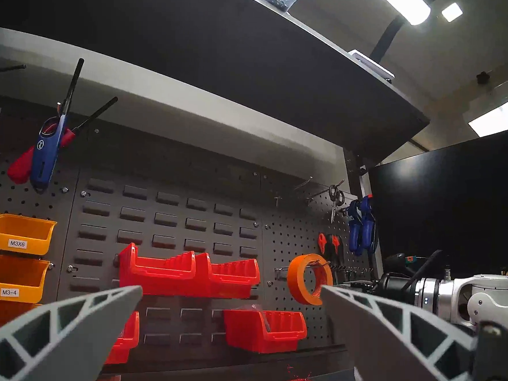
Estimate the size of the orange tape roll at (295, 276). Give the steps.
Actual size ≈ 11.4 cm
Edges: (309, 254), (309, 304)
Size in the image = 304 - 254 = 50 px
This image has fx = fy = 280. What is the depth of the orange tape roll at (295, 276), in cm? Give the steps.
Distance from the camera = focal length · actual size / size in the image = 280 · 11.4 / 50 = 63.8 cm
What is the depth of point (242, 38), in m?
0.60
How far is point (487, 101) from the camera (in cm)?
91.5
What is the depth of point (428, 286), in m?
0.47
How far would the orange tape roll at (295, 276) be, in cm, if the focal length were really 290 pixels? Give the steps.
Distance from the camera = focal length · actual size / size in the image = 290 · 11.4 / 50 = 66.1 cm
